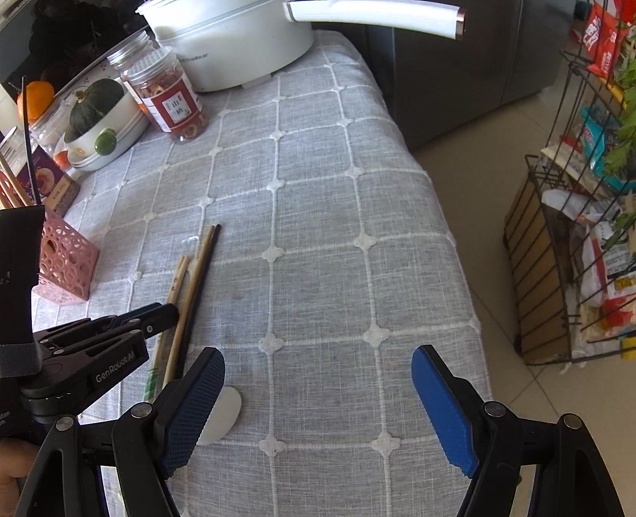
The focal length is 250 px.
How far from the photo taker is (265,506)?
0.142 metres

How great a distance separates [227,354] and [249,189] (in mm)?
151

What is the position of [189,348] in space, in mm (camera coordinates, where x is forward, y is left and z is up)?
(205, 101, -63)

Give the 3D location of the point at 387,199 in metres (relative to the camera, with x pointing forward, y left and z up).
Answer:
(0.229, -0.056, 0.056)

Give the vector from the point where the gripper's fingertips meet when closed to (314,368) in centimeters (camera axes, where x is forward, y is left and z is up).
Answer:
(5.4, 0.4, -3.0)

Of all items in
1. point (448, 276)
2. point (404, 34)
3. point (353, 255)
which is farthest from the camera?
point (404, 34)

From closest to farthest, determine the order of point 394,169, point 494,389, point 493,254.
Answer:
1. point 394,169
2. point 494,389
3. point 493,254

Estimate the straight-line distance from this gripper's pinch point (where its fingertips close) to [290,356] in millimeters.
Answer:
68

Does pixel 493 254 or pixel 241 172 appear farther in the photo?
pixel 493 254

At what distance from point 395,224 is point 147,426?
0.204 meters

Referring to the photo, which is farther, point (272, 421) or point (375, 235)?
point (375, 235)

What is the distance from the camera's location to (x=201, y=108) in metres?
0.303

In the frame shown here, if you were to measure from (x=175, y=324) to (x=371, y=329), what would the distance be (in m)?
0.152

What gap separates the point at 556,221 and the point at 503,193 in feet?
0.911

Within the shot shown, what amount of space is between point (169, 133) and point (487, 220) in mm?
591

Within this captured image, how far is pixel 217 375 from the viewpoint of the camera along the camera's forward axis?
0.340 feet

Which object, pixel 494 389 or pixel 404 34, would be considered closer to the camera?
pixel 404 34

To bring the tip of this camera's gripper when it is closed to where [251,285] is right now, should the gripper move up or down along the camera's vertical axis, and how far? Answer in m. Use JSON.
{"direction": "up", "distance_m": 0.023}

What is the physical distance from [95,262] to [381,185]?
0.320 m

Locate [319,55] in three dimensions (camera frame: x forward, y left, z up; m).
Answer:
(0.352, -0.001, 0.318)

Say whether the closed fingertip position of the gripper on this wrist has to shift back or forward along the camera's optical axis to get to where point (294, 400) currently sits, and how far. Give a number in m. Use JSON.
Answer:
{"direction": "forward", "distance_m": 0.047}

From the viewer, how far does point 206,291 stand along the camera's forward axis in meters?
0.224

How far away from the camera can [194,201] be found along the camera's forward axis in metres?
0.270

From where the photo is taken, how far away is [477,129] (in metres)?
0.635

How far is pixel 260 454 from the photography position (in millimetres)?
161

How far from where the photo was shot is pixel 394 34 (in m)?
0.338

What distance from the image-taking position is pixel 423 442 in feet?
0.483
